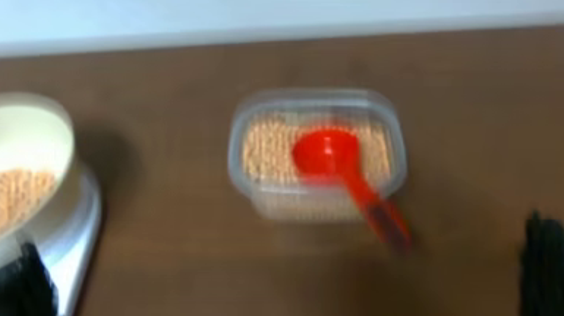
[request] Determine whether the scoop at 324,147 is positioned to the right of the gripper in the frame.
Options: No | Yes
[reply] Yes
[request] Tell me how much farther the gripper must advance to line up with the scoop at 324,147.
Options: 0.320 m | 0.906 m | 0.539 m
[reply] 0.320 m
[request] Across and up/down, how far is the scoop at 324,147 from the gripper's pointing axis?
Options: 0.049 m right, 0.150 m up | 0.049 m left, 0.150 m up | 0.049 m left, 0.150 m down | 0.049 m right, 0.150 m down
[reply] 0.049 m right, 0.150 m down
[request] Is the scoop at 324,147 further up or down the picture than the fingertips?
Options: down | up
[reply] up
